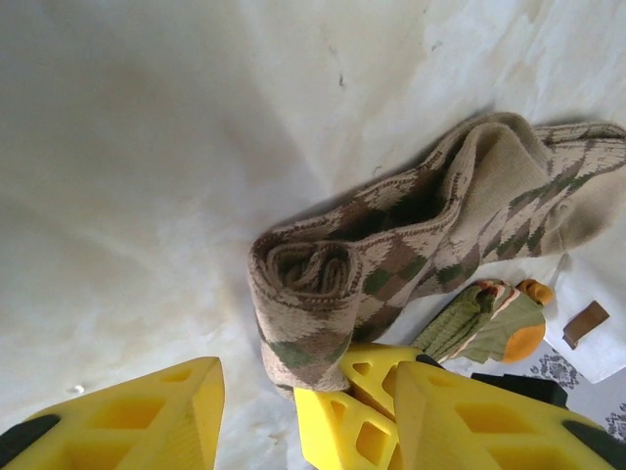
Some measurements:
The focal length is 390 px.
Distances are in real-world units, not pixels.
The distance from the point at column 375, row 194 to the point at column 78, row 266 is 83 millimeters.
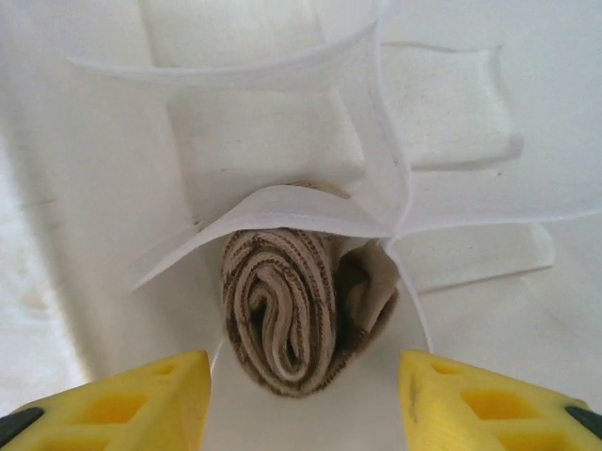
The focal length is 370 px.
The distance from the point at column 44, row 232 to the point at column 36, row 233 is 4 millimeters.
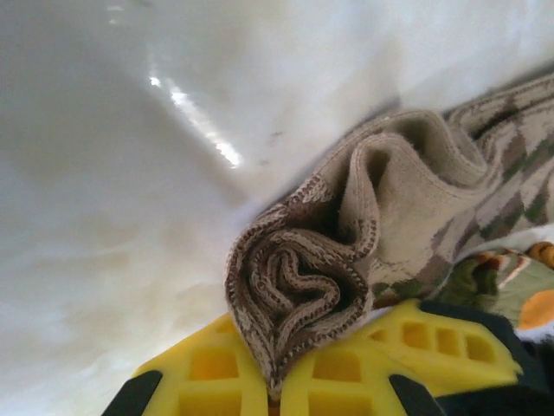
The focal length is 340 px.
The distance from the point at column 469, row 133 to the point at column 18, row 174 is 117 millimeters.
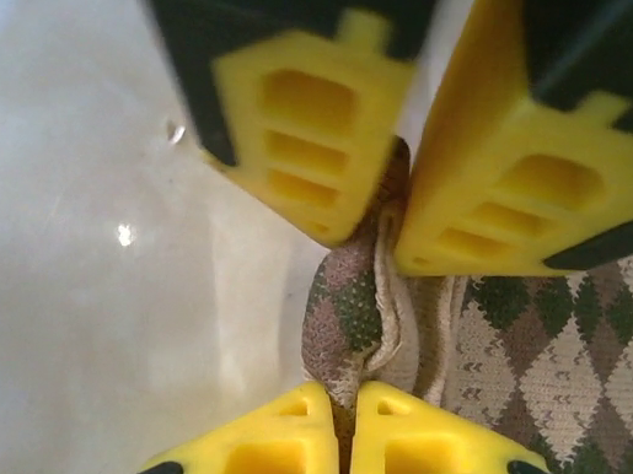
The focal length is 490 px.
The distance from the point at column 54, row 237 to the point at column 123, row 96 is 30 millimeters.
